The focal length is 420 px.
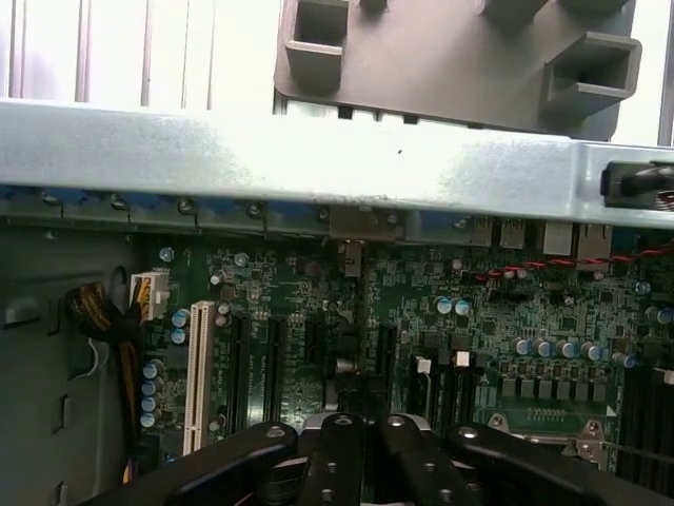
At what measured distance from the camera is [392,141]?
82 millimetres

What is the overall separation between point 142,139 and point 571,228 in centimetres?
19.9

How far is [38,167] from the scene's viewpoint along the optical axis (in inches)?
3.19

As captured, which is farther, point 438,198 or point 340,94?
point 340,94

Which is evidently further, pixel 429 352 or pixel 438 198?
pixel 429 352

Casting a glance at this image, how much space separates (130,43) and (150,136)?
0.21m

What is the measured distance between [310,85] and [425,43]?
73mm

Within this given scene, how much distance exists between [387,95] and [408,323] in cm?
13.3

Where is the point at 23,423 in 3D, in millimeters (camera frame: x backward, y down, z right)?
(-153, 61, -116)

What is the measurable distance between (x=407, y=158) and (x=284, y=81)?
7.25 inches

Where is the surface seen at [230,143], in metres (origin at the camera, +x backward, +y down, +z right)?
(-0.081, -0.022, -0.021)

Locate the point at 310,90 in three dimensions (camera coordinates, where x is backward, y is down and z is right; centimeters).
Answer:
(-24.2, -9.8, -1.5)

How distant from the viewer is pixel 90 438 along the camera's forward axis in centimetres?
19.7

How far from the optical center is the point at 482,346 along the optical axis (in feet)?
0.77

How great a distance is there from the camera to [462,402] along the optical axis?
232 millimetres

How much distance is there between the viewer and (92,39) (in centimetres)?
24.0

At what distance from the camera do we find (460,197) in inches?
3.26

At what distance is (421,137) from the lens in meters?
0.08

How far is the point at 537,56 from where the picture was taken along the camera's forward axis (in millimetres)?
244

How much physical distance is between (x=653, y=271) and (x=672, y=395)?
0.07 meters

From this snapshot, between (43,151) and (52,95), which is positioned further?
(52,95)
